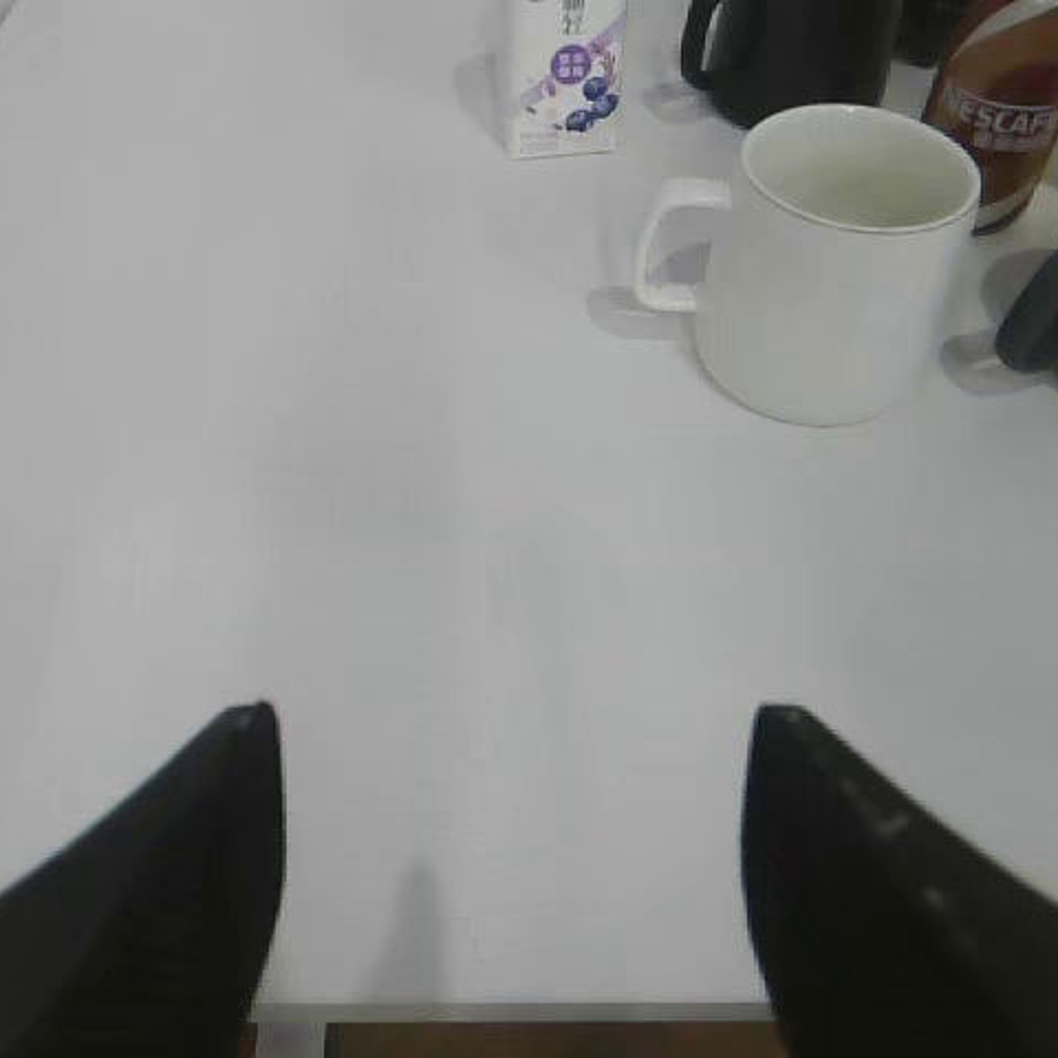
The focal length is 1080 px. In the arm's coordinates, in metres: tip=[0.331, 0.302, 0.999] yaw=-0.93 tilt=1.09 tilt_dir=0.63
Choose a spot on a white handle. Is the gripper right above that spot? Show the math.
White handle: at (677, 192)
Where the gripper would land: below the picture
Offset right in the picture ~ 0.069 m
Offset up in the picture ~ 0.292 m
Picture right, in the arm's axes = (cos(yaw), sin(yaw)) = (cos(-0.93), sin(-0.93)) = (0.598, -0.802)
Picture up, in the arm's axes = (-sin(yaw), cos(yaw)) = (0.802, 0.598)
Move = offset right * picture right + offset up * picture up = 0.069 * (0.598, -0.802) + 0.292 * (0.802, 0.598) = (0.275, 0.119) m
Target = tip + move = (0.331, 0.302) + (0.275, 0.119) = (0.606, 0.421) m
Length of the move = sqrt(0.275**2 + 0.119**2) = 0.300 m
Lined up (within 0.02 m)? 0.300 >= 0.02, so no
